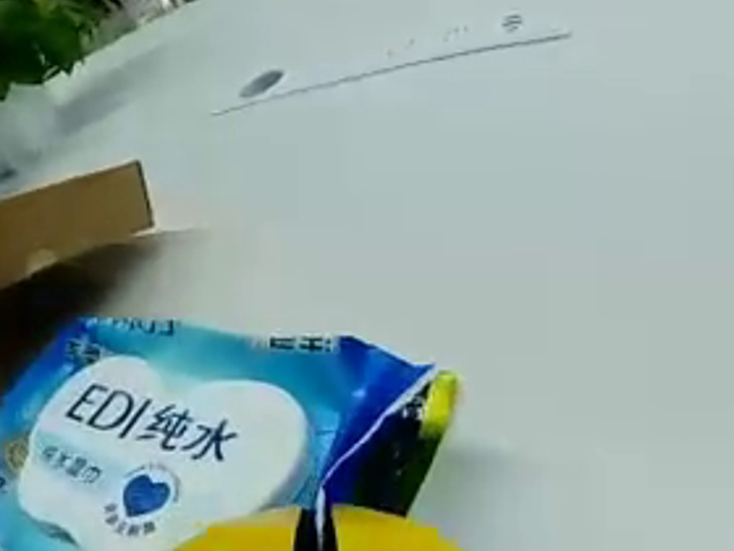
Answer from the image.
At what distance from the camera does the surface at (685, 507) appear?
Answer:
11.8 cm.
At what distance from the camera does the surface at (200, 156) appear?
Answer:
38.6 cm.
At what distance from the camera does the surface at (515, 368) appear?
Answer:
17.0 cm.
